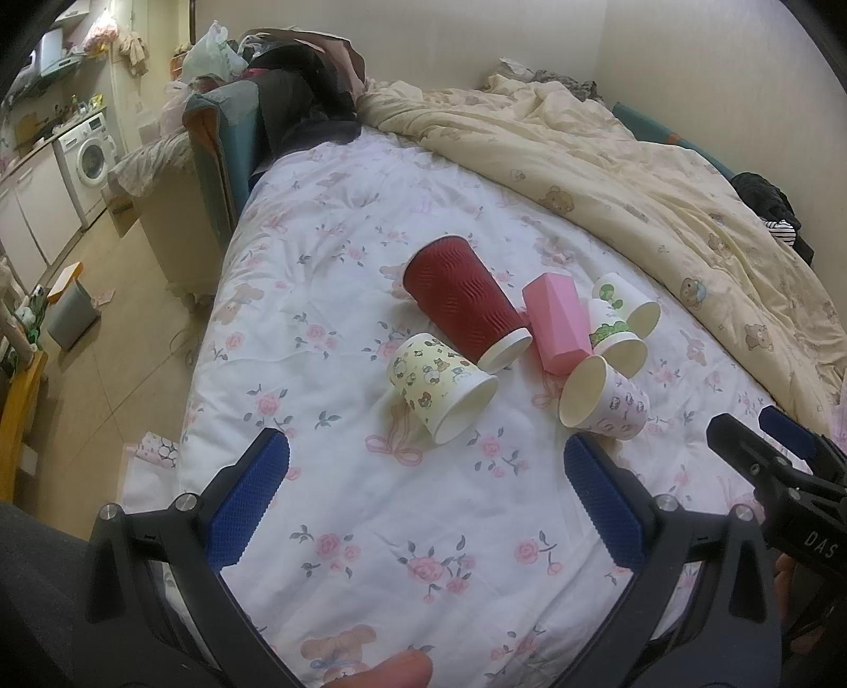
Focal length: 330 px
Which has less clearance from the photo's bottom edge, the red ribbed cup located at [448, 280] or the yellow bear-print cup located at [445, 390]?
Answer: The yellow bear-print cup
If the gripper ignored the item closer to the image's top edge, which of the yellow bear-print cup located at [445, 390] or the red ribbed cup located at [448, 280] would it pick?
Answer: The yellow bear-print cup
